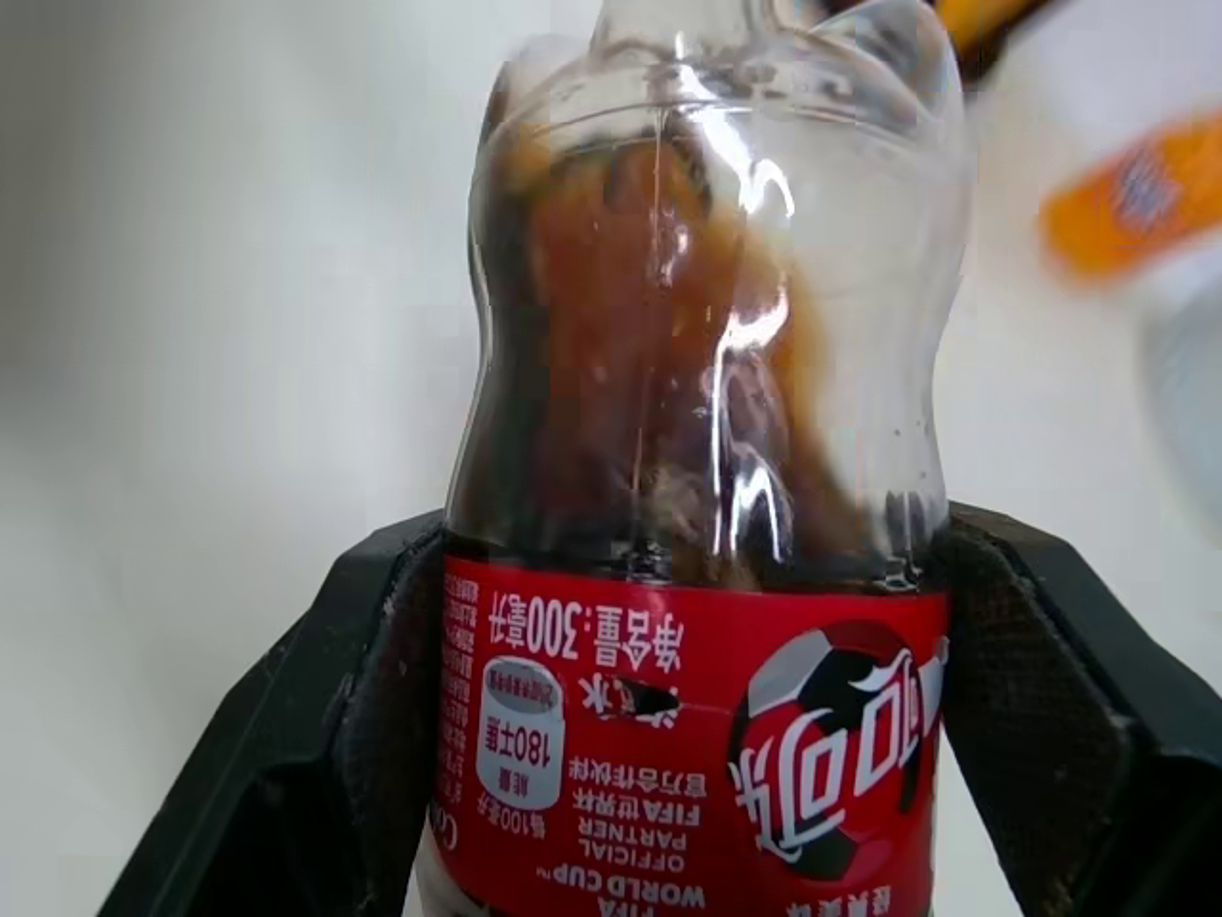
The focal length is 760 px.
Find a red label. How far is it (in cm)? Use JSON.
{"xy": [663, 749], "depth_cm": 6.5}
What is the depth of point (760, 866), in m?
0.064
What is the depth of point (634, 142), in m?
0.078
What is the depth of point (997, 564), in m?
0.074
